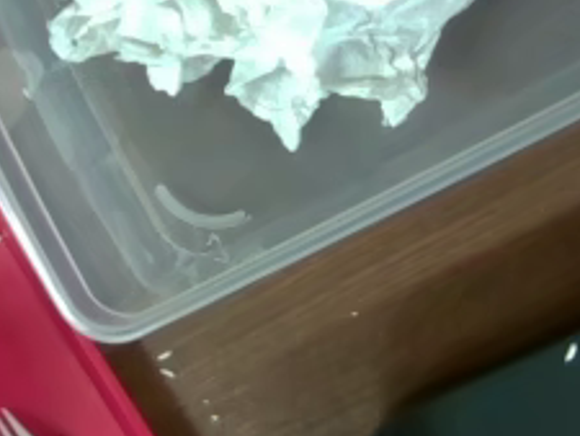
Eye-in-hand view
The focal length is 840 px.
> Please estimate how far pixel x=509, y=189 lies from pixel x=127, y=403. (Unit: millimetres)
177 millimetres
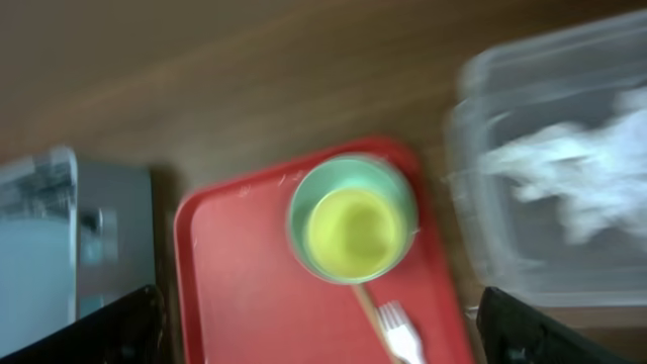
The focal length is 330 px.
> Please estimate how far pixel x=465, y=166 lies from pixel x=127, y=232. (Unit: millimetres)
396 millimetres
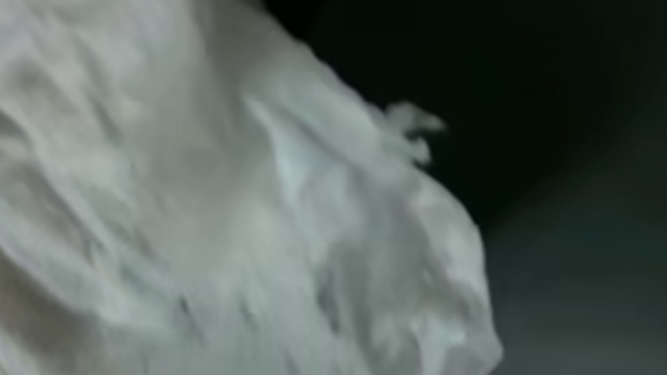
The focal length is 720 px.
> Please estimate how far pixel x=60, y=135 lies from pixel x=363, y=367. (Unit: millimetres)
56 millimetres
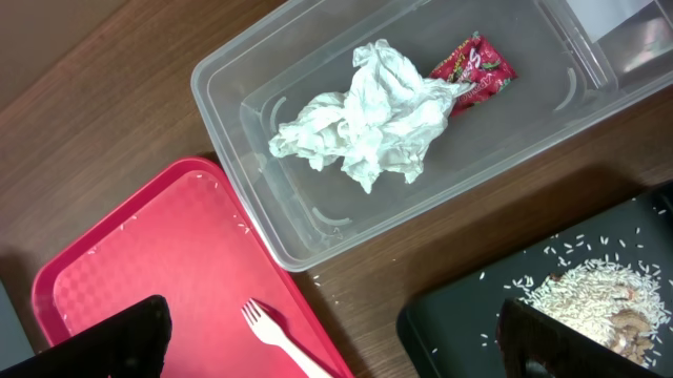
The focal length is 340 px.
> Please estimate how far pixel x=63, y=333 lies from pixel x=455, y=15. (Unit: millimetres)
568 millimetres
